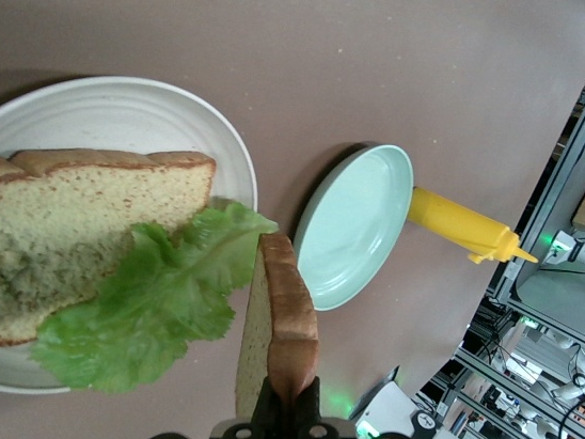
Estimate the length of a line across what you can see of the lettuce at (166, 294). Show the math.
Real size ≈ 16.0 cm
Edge pixels: (78, 388), (248, 208)
Size in the image = √((248 - 78)² + (388 - 208)²) = 248 px
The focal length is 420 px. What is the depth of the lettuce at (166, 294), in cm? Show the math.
Distance from the camera = focal length · real size / size in the image = 420 · 16.0 / 248 = 27.1 cm
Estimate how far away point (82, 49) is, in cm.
20.8
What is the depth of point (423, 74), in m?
0.470
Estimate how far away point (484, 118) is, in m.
0.676
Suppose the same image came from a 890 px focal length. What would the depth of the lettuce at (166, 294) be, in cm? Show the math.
Distance from the camera = focal length · real size / size in the image = 890 · 16.0 / 248 = 57.4 cm
